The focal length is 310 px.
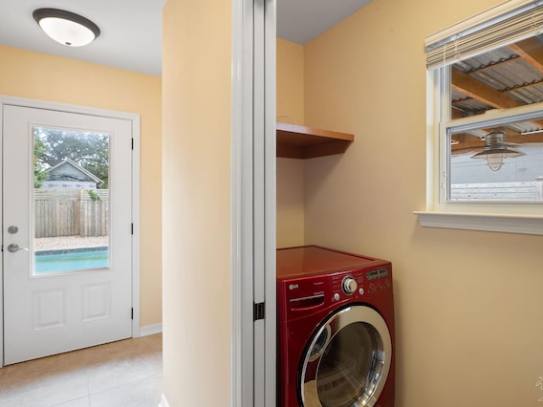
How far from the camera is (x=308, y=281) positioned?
126 centimetres

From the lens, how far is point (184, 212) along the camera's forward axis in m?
1.66

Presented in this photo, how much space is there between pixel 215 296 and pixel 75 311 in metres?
2.24

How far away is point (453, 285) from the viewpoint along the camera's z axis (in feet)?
4.56

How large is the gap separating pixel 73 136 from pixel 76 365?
1940mm

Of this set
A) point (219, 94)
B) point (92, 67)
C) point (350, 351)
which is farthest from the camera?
point (92, 67)

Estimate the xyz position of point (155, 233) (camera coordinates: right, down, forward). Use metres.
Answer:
(-1.18, 0.31, 3.19)

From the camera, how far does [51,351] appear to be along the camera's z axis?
2.72 meters

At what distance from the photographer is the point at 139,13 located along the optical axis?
2037mm

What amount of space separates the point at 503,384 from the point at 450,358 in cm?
21

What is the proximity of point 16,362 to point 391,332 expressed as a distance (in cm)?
296

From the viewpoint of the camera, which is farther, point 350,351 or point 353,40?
point 353,40

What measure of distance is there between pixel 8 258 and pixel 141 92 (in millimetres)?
1829

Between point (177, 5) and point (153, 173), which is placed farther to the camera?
point (153, 173)

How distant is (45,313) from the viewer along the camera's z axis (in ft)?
8.90

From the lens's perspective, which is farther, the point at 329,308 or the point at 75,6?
the point at 75,6

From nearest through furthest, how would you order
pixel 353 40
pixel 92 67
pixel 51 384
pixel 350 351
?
pixel 350 351
pixel 353 40
pixel 51 384
pixel 92 67

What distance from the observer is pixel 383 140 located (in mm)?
1700

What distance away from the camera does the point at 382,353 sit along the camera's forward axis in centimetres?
148

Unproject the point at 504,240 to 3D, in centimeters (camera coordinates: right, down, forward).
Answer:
(95, 15, 122)

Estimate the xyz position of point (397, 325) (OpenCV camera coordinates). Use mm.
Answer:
(677, 656, 1628)

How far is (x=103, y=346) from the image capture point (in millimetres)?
2902

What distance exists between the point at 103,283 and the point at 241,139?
256cm
